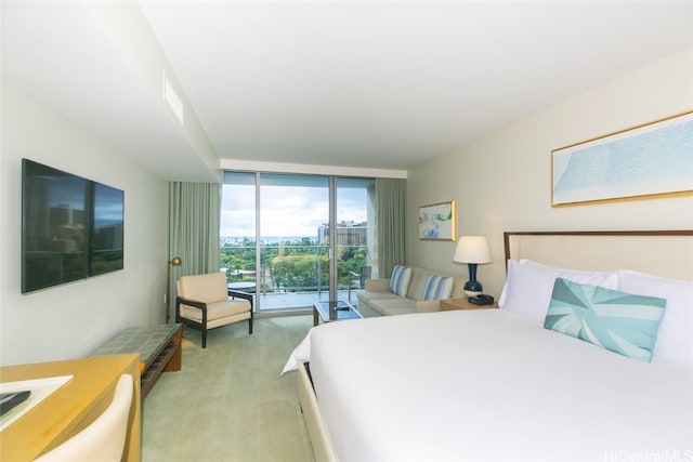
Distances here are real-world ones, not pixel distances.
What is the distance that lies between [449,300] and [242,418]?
2.27 meters

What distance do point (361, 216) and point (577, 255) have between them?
3414 mm

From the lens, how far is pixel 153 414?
7.32 ft

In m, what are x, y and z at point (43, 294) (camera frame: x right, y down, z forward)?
(-1.89, 0.40, 1.84)

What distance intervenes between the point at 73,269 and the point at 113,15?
1616 millimetres

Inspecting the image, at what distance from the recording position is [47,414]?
101 centimetres

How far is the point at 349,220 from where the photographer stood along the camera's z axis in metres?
5.34

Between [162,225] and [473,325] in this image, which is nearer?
[473,325]

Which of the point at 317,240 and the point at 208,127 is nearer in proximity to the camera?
the point at 208,127

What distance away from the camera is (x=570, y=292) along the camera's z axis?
6.39ft

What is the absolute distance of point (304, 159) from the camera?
468 cm

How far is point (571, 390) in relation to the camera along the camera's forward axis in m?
1.27

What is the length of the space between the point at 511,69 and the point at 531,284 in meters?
1.64

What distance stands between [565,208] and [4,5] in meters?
3.54

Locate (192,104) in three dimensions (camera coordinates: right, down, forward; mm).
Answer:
(-1383, -1136, 2648)

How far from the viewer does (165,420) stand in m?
2.17

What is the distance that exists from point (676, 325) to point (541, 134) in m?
1.89

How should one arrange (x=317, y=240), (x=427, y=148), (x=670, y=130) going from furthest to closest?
(x=317, y=240)
(x=427, y=148)
(x=670, y=130)

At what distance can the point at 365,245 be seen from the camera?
5.42 meters

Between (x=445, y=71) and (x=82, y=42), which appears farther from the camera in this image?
(x=445, y=71)

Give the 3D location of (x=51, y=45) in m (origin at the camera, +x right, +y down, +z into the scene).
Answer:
(-1.24, -0.78, 1.24)

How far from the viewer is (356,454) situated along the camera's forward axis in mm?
1071

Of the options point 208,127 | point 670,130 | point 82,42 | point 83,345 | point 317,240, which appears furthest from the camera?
point 317,240
